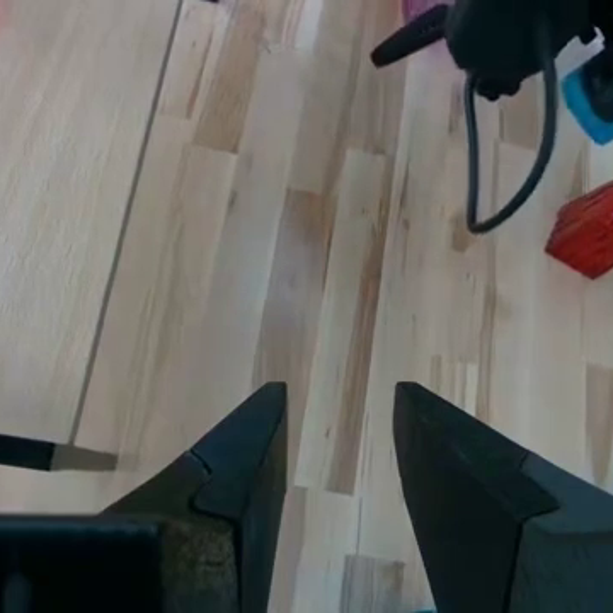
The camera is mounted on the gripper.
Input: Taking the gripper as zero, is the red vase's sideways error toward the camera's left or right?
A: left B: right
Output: B: right
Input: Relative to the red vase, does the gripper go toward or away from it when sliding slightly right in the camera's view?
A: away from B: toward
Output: B: toward
